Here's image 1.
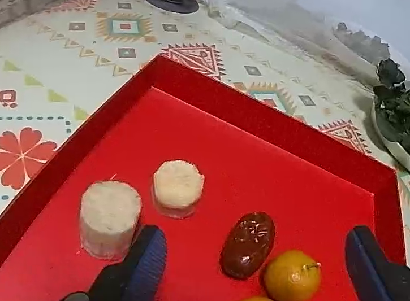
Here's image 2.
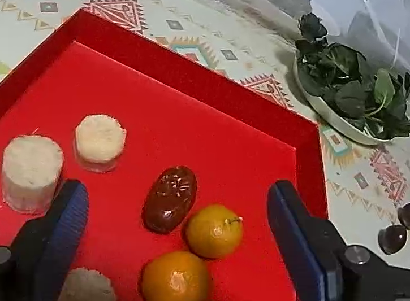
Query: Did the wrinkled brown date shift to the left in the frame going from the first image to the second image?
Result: Yes.
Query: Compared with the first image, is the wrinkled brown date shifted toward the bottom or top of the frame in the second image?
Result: Top.
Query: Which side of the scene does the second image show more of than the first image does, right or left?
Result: Right.
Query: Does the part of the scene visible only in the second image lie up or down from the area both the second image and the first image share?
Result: Down.
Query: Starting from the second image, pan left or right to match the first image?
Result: Left.
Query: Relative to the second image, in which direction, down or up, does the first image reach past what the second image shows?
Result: Up.
